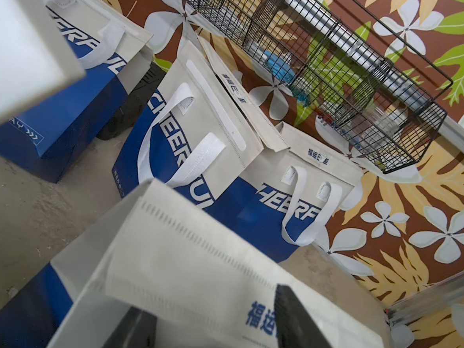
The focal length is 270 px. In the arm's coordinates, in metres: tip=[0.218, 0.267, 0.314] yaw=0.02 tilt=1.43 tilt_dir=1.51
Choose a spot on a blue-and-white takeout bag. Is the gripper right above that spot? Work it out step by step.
Blue-and-white takeout bag: pixel (199, 164)
Going straight down, the gripper lands at: (216, 303)
Gap right in the picture ~ 0.031 m, ignoring height (the point only appears left of the landing spot because of the viewpoint)
Gap up in the picture ~ 0.196 m
Picture right, in the arm's axes = (cos(yaw), sin(yaw)) = (cos(0.02), sin(0.02)) = (1.000, 0.020)
Picture up, in the arm's axes = (-sin(yaw), cos(yaw)) = (-0.020, 1.000)
Move = gap right * picture right + gap up * picture up = 0.031 * (1.000, 0.020) + 0.196 * (-0.020, 1.000) = (0.027, 0.197) m
Target = tip + move = (0.218, 0.267) + (0.027, 0.197) = (0.245, 0.464) m
Length of the move = sqrt(0.027**2 + 0.197**2) = 0.199 m
Lined up (within 0.02 m)? 0.199 >= 0.02, so no
